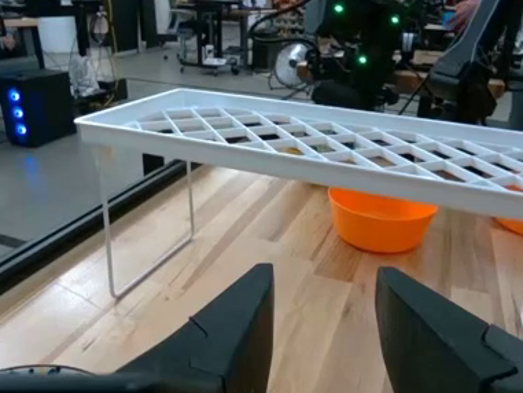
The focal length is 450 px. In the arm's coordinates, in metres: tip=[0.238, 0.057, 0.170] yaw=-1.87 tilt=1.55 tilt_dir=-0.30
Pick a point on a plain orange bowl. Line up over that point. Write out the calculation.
Plain orange bowl: at (379, 221)
Going straight down, the gripper lands: below the picture
Error right in the picture: about 0.079 m
Error up in the picture: about 0.313 m
Picture right, in the arm's axes = (cos(yaw), sin(yaw)) = (cos(-1.87), sin(-1.87)) = (-0.295, -0.956)
Picture up, in the arm's axes = (-sin(yaw), cos(yaw)) = (0.956, -0.295)
Move = error right * picture right + error up * picture up = 0.079 * (-0.295, -0.956) + 0.313 * (0.956, -0.295) = (0.276, -0.168) m
Target = tip + move = (0.238, 0.057) + (0.276, -0.168) = (0.514, -0.111) m
Length of the move = sqrt(0.276^2 + (-0.168)^2) = 0.323 m
Lined up before moving (within 0.02 m)? 0.323 >= 0.02, so no
